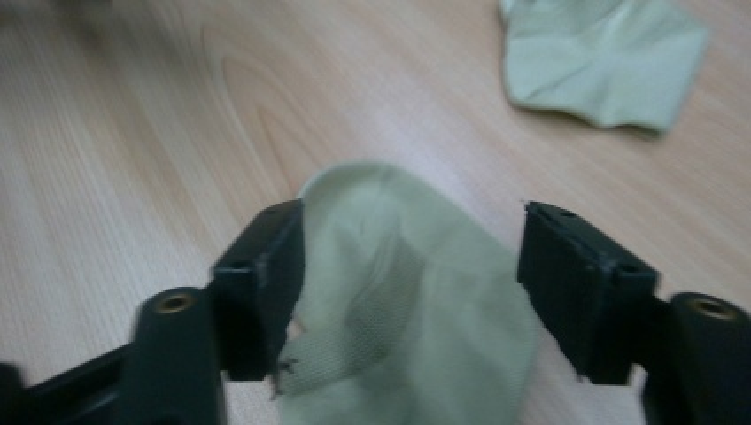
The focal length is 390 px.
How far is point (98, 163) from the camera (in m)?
0.167
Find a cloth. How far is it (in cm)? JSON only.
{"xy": [603, 55], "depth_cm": 19.1}
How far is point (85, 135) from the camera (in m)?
0.172
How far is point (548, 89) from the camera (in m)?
0.185
